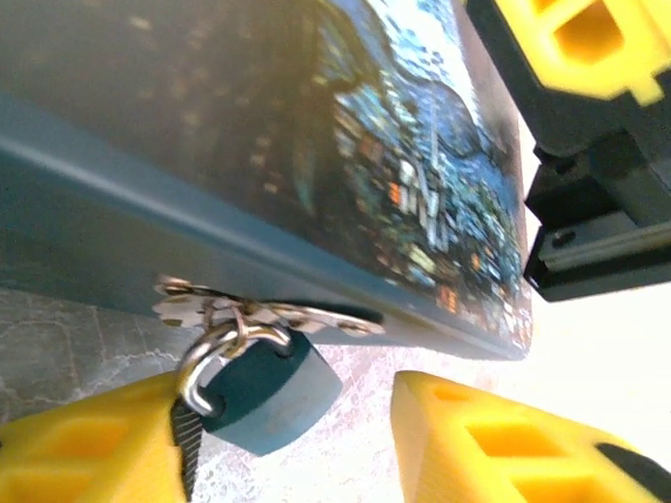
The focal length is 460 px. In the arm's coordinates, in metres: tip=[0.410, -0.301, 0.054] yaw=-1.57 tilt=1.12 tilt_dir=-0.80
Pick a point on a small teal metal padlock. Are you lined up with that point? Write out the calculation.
Small teal metal padlock: at (268, 395)
Going straight down, the gripper lands at: (295, 393)
Gap right in the picture ≈ -0.015 m
Gap up in the picture ≈ 0.001 m
Picture right, in the arm's axes = (cos(yaw), sin(yaw)) = (cos(-1.57), sin(-1.57)) = (0.001, -1.000)
Picture up, in the arm's axes = (-sin(yaw), cos(yaw)) = (1.000, 0.001)
Move = gap right × picture right + gap up × picture up = -0.015 × (0.001, -1.000) + 0.001 × (1.000, 0.001) = (0.001, 0.015) m
Target = tip + move = (0.410, -0.301) + (0.001, 0.015) = (0.411, -0.286) m
Length of the move = √(0.001² + 0.015²) = 0.015 m
Lined up (within 0.02 m)? 0.015 < 0.02, so yes
